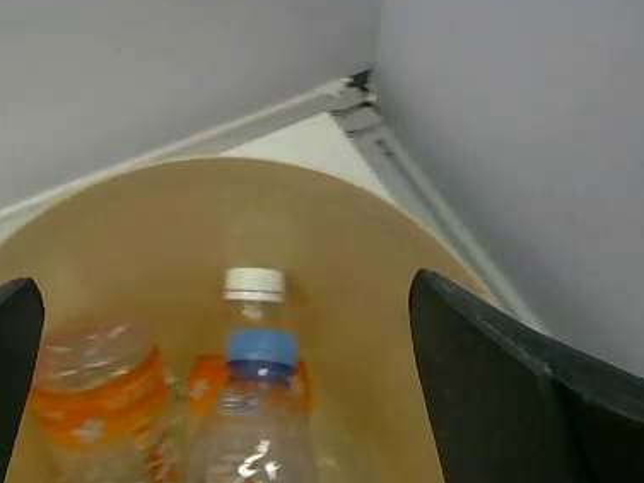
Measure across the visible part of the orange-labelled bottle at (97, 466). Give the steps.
Actual size ≈ 5.0 cm
Endpoints: (54, 468), (170, 463)
Apparent size = √((170 − 54)² + (468 − 463)²) = 116 px
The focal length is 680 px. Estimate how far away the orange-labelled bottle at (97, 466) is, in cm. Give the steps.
Distance = focal length × actual size / apparent size = 680 × 5.0 / 116 = 29.3 cm
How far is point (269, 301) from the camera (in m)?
0.332
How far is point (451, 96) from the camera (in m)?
0.544
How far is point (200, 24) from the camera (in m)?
0.542
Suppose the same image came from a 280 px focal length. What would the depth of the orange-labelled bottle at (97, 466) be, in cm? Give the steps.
Distance = focal length × actual size / apparent size = 280 × 5.0 / 116 = 12.1 cm
